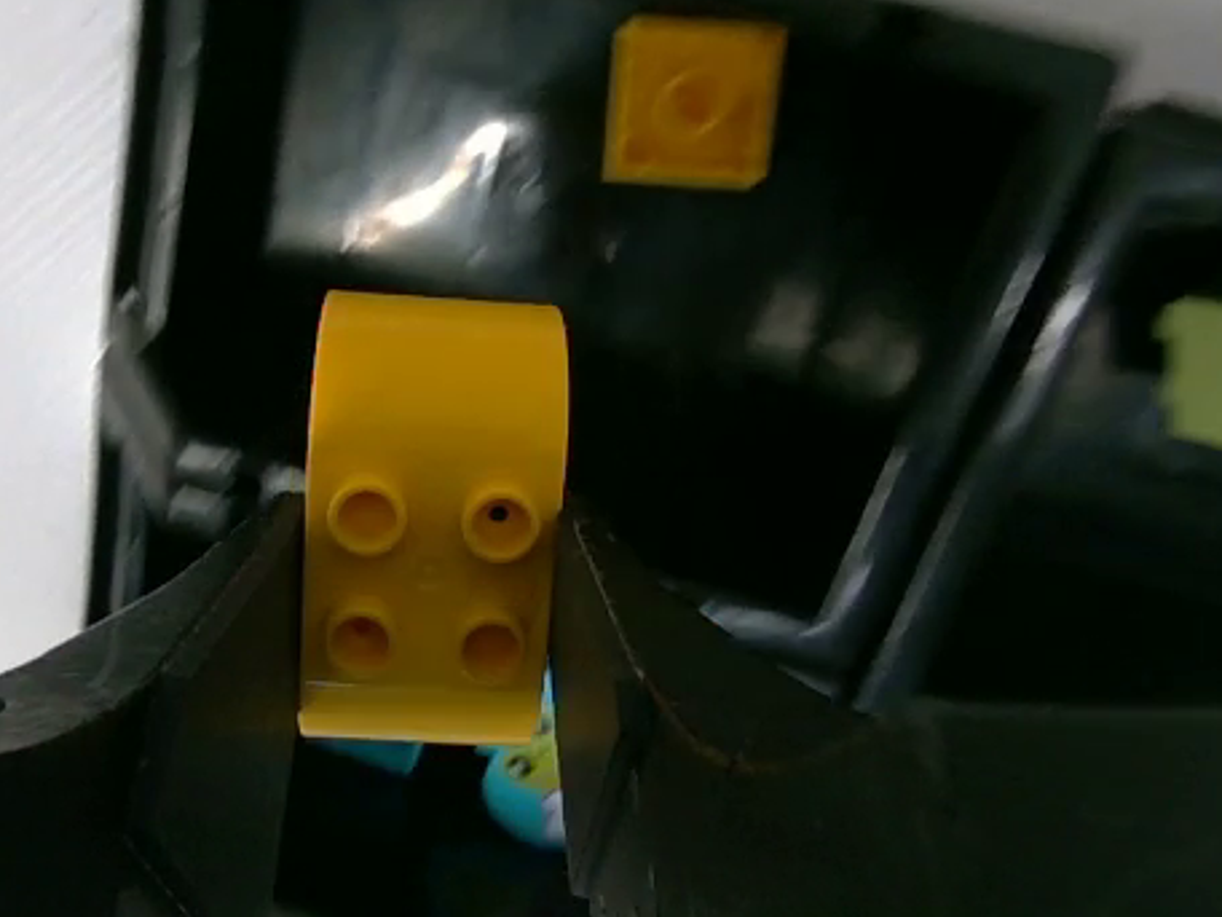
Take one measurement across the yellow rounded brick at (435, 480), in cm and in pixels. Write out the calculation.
True size ≈ 5.9 cm
Edge pixels: (420, 740), (446, 298)
Apparent size = √((446 - 420)² + (740 - 298)²) = 443 px
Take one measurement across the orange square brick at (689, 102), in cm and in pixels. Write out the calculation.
True size ≈ 3.5 cm
Edge pixels: (608, 95), (776, 110)
Apparent size = √((776 - 608)² + (110 - 95)²) = 169 px
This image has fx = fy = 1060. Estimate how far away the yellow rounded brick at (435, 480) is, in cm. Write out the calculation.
Distance = focal length × true size / apparent size = 1060 × 5.9 / 443 = 14.1 cm
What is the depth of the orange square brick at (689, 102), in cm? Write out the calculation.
Distance = focal length × true size / apparent size = 1060 × 3.5 / 169 = 22.0 cm
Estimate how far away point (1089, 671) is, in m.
0.27
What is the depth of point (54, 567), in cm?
32.5
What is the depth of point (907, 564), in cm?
19.4
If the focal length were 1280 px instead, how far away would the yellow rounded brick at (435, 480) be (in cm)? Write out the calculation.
Distance = focal length × true size / apparent size = 1280 × 5.9 / 443 = 17.0 cm
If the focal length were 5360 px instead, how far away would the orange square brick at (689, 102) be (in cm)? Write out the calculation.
Distance = focal length × true size / apparent size = 5360 × 3.5 / 169 = 111.0 cm
